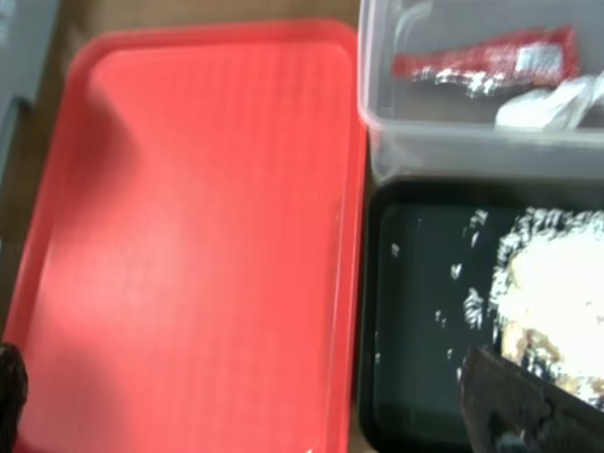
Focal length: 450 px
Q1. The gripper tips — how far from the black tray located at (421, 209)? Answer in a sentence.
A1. Distance is 29 centimetres.

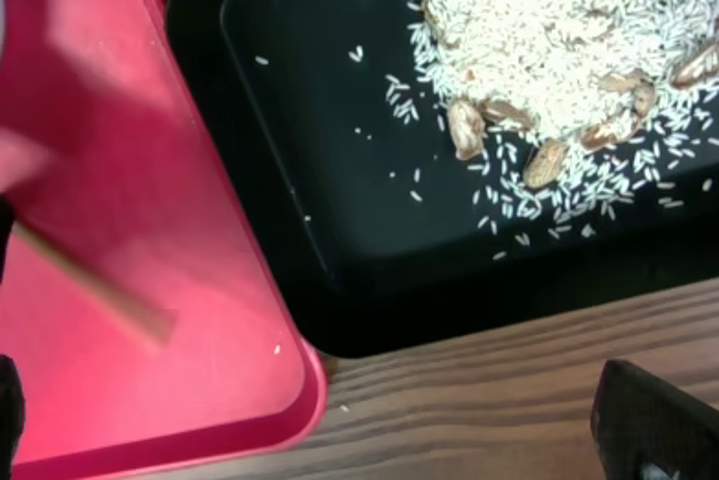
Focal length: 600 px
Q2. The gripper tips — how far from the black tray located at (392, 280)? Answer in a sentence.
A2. Distance is 21 centimetres.

